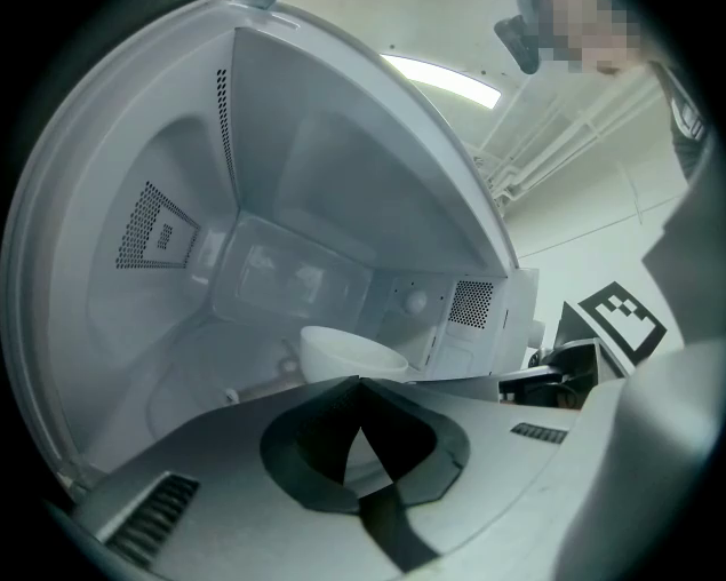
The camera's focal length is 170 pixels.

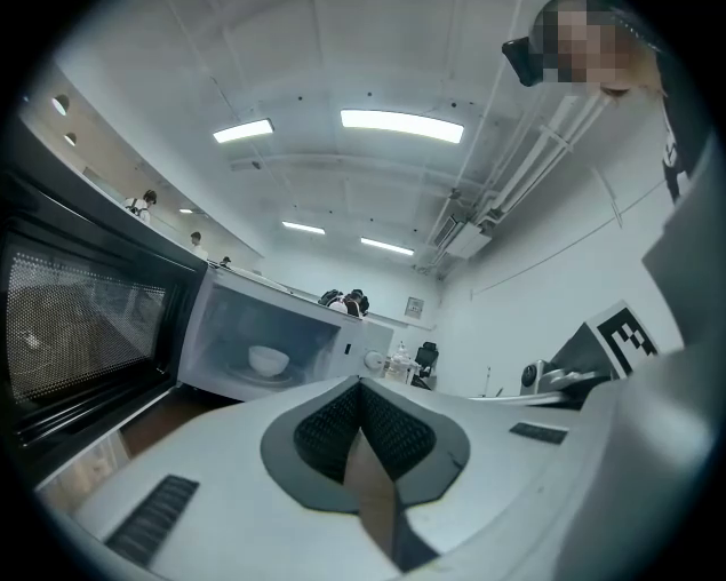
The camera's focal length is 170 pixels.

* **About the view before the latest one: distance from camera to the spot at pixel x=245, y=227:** 23 cm
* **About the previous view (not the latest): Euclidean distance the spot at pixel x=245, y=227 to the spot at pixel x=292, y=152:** 19 cm
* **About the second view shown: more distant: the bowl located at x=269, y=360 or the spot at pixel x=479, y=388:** the spot at pixel x=479, y=388
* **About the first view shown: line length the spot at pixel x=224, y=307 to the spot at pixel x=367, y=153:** 28 cm
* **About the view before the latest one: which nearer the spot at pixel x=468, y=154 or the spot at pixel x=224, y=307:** the spot at pixel x=468, y=154
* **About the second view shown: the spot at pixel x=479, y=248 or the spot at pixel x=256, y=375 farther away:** the spot at pixel x=479, y=248
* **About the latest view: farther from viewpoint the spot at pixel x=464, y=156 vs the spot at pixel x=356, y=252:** the spot at pixel x=356, y=252
